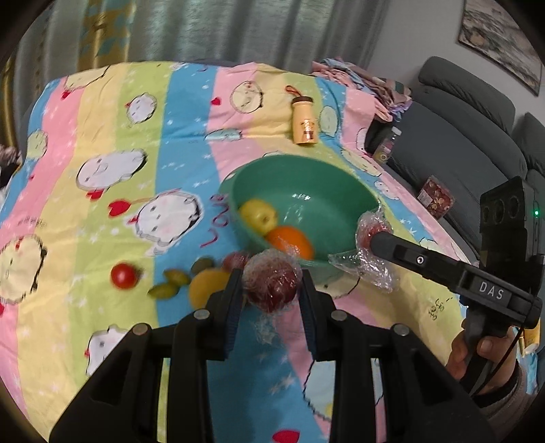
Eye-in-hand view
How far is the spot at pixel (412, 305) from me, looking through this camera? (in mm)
Around 250 millimetres.

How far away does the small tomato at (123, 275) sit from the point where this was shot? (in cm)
Around 17.9 centimetres.

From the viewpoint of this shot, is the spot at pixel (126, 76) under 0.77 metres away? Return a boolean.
True

